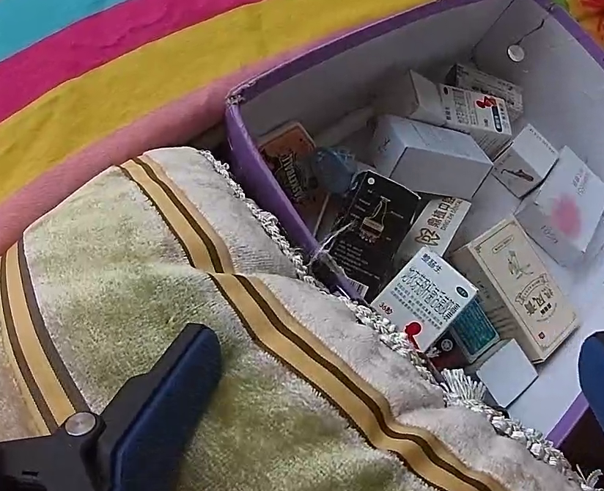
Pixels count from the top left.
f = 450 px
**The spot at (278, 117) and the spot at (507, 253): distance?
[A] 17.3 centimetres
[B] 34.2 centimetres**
A

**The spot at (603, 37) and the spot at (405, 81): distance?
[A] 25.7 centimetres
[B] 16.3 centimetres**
A

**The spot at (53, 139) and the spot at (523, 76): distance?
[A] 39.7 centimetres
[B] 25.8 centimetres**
A

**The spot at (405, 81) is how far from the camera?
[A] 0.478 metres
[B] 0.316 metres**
B

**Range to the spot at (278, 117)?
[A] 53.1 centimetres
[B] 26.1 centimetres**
B

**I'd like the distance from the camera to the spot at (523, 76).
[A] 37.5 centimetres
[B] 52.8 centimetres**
A

